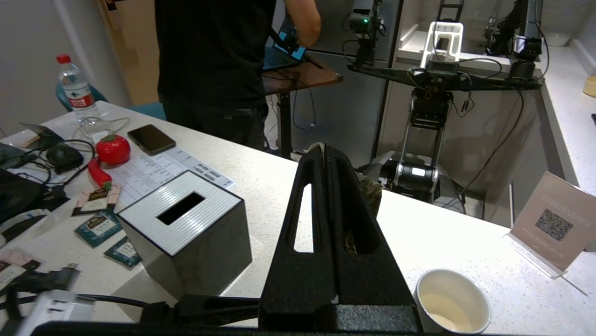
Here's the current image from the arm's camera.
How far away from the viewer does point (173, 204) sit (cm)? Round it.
About 46 cm from the camera.
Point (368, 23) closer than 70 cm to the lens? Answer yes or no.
no
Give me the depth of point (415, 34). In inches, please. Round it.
Point (415, 34) sits about 68 in away.
